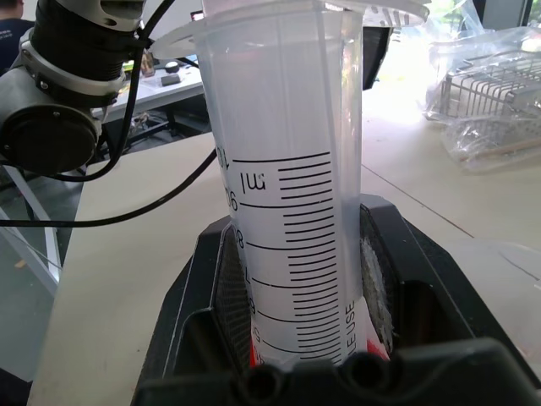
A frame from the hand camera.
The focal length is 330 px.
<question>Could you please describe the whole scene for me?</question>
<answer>A black gripper holds a large translucent plastic syringe with black graduation lines over a pale tabletop. Part of a grey and black robot arm and some dark cables are at the left, and a metal wire rack with clear plastic wrapping is at the right. Another work area is visible in the background.</answer>
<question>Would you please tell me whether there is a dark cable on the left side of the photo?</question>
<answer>Yes, a dark cable runs across the left side.</answer>
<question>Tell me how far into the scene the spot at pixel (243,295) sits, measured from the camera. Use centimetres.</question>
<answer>8.6 centimeters.</answer>
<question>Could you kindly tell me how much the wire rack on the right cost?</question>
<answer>I'm sorry, but I can't tell its price from the photo.</answer>
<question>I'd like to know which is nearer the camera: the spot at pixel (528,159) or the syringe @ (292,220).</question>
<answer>The syringe @ (292,220).</answer>
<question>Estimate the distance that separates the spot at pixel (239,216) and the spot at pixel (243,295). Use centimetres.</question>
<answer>2.2 centimeters.</answer>
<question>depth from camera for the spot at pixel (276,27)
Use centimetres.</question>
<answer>6.3 centimeters.</answer>
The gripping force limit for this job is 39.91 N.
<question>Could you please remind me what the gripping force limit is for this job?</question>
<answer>It is 39.91 N.</answer>
